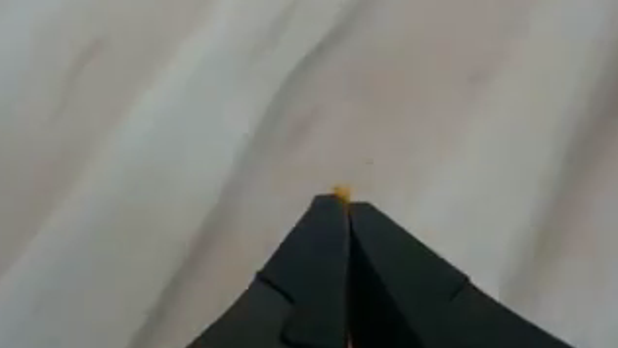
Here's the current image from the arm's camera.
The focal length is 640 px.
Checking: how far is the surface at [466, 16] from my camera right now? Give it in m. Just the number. 0.213
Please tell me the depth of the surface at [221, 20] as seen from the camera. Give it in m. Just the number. 0.178
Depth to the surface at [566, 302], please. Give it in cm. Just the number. 22.9
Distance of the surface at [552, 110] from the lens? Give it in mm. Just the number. 228
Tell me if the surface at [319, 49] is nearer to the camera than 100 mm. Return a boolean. False
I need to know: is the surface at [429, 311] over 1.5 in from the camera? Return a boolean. True
